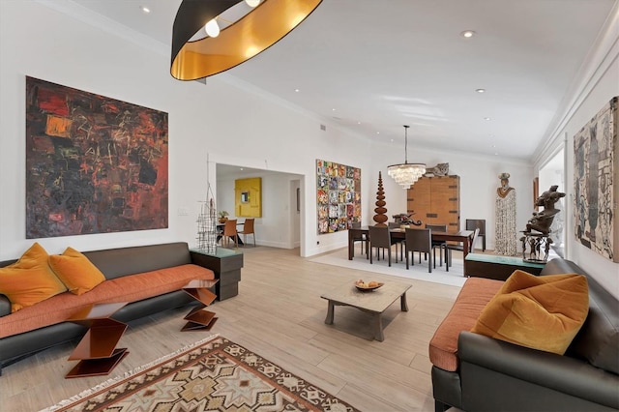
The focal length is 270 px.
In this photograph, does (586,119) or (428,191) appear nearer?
(586,119)

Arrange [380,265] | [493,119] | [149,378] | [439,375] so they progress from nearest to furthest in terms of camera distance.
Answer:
[439,375] → [149,378] → [493,119] → [380,265]

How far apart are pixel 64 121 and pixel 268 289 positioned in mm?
3378

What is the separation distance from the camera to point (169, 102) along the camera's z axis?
13.1ft

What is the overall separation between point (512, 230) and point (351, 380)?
7.65m

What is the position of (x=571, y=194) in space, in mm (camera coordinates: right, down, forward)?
(3122, -133, 3174)

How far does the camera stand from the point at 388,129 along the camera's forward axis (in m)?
6.88

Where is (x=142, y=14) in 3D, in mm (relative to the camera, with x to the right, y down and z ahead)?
(-1977, -2275, 3152)

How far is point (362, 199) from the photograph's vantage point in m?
8.99

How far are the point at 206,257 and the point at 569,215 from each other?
4.78 meters

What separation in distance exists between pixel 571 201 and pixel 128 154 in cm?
555

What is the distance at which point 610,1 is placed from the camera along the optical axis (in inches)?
69.5

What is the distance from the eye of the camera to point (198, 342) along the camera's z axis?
2.65 metres

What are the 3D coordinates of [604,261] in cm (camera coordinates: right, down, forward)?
(236, 45, 213)

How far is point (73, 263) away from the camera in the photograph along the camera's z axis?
269 centimetres

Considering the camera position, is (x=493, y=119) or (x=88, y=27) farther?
(x=493, y=119)

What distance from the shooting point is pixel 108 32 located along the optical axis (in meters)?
3.38

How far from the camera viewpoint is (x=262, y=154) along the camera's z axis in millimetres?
5434

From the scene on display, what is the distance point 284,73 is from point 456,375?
439 cm

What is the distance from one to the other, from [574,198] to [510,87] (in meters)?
1.48

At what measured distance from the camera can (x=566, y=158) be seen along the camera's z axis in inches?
136

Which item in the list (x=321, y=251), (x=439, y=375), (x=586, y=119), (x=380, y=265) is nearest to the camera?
(x=439, y=375)
